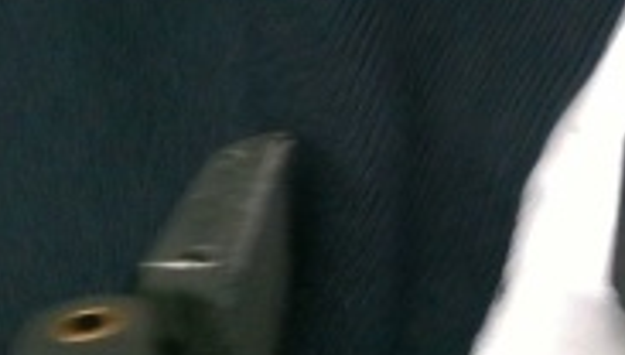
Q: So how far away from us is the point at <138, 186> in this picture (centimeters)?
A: 10.8 centimeters
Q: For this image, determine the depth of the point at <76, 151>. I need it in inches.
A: 4.4 inches
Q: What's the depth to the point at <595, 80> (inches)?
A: 4.1 inches
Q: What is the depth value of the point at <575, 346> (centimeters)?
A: 10.0 centimeters
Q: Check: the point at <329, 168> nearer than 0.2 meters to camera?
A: Yep
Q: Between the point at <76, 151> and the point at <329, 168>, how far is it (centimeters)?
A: 3.9 centimeters
